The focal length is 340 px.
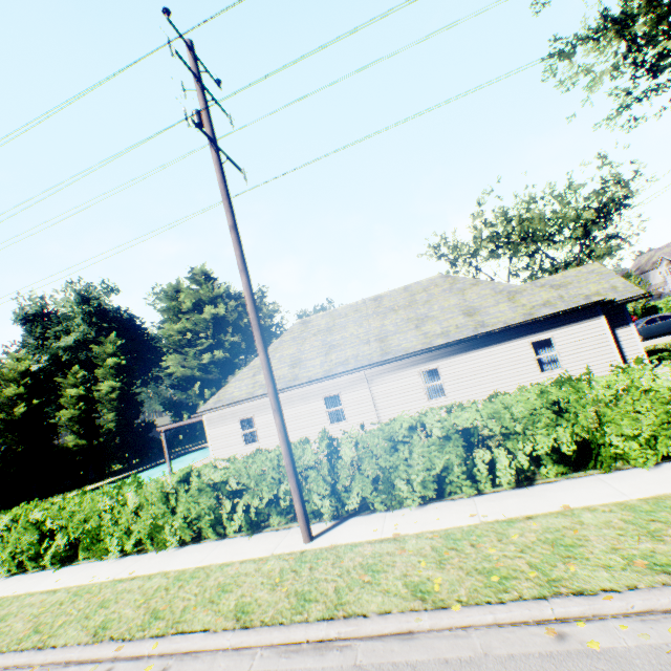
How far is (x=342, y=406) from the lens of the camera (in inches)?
669

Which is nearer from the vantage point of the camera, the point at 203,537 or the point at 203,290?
the point at 203,537

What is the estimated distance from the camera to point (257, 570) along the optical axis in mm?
6074

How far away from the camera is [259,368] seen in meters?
20.2

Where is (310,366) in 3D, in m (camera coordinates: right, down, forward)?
(-1.34, 1.69, 18.28)

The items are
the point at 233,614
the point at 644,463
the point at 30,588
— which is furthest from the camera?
the point at 30,588

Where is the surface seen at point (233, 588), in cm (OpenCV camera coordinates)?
(-173, 429, 569)

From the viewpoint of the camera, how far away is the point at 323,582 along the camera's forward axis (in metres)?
5.15

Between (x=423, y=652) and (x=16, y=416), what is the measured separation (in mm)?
41149

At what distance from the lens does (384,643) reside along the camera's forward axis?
12.6 feet

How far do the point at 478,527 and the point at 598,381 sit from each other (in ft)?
11.7

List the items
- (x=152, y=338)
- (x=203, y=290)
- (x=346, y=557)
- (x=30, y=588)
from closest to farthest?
(x=346, y=557)
(x=30, y=588)
(x=203, y=290)
(x=152, y=338)

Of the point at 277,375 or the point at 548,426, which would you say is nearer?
the point at 548,426

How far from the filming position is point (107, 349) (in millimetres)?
41938

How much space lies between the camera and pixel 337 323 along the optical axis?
69.0ft

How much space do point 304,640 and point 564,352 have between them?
15.0 m

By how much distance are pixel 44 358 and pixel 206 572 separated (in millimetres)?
50075

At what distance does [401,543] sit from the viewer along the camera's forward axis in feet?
18.6

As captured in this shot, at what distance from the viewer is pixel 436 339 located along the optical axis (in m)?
16.1

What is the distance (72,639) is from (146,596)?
1.09 meters

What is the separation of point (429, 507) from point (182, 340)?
157 ft

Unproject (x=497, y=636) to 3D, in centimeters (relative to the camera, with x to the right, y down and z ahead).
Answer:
(170, 317, 353)

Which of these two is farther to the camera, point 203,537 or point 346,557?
point 203,537
